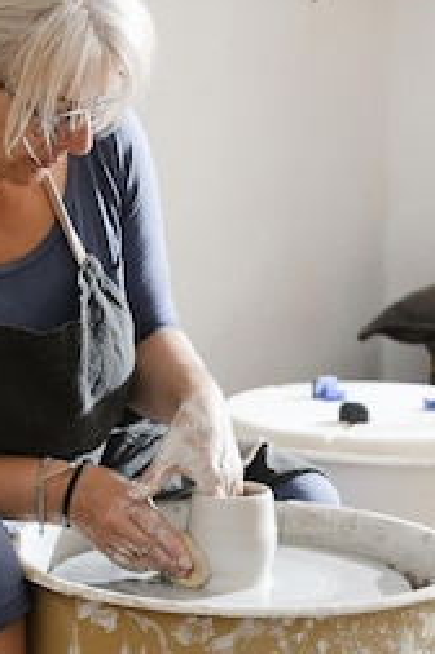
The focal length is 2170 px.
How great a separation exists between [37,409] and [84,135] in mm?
313

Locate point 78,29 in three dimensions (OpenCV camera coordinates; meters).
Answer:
(-0.14, -0.30, 2.15)

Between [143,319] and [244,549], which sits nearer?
[244,549]

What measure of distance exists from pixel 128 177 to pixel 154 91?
1036 millimetres

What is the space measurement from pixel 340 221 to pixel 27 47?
6.09 ft

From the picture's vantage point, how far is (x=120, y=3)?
2.18 m

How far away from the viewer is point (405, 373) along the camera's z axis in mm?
4050

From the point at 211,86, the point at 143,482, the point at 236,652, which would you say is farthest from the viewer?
the point at 211,86

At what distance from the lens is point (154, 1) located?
11.4 ft

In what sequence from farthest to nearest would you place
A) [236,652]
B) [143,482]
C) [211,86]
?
[211,86] > [143,482] > [236,652]

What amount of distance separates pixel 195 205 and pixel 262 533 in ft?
5.20

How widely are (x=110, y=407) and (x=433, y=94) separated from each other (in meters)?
1.72

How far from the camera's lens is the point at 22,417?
2321 mm

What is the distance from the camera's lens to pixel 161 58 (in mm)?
3520

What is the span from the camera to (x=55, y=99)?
7.11ft

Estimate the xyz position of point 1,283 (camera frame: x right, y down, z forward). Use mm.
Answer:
(-233, -47, 2336)

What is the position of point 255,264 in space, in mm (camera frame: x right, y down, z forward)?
(65, -108, 3754)

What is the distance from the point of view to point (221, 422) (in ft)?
7.60

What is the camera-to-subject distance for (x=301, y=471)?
2471mm

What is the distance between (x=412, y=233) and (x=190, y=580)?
2059 millimetres

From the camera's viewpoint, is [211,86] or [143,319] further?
[211,86]

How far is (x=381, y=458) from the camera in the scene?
281cm
